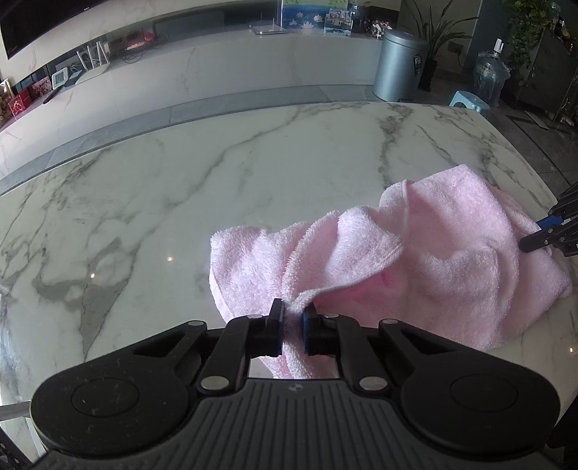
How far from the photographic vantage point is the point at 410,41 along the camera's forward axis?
917 millimetres

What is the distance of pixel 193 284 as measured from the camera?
224 mm

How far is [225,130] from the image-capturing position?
1.151 ft

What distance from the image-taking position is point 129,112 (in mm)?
1059

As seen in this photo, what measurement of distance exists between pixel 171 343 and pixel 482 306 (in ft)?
0.69

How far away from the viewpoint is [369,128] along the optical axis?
1.211 feet

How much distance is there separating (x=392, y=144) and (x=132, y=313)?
0.38 m

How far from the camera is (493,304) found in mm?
167

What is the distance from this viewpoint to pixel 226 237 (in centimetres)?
20.4

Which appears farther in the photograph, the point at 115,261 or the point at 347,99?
the point at 347,99

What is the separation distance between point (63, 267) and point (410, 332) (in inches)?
13.04

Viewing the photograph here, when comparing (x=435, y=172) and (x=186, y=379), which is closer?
(x=186, y=379)

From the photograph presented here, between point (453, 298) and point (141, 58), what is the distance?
1406mm

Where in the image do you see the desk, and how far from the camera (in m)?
(181, 188), 0.287 m

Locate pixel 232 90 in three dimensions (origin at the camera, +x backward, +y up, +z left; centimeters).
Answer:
(-117.7, 74.6, 30.5)

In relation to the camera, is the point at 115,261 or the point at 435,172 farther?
the point at 435,172

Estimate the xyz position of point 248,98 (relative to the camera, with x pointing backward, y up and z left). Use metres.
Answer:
(-1.158, 0.679, 0.213)

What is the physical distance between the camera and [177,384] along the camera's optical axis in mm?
57
